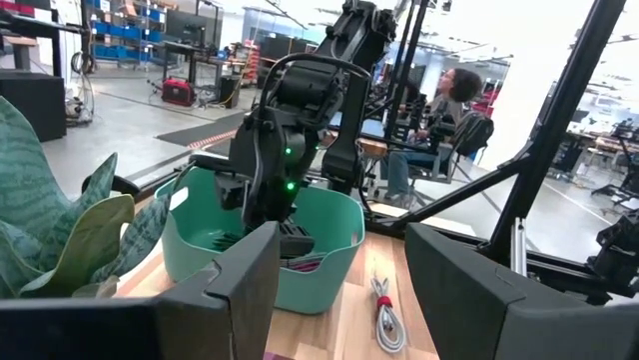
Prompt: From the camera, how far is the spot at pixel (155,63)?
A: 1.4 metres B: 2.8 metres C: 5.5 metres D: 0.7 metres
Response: C: 5.5 metres

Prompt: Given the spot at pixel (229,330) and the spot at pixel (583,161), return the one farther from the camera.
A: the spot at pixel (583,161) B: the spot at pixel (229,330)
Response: A: the spot at pixel (583,161)

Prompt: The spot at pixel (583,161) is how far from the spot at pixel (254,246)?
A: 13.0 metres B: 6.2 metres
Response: B: 6.2 metres

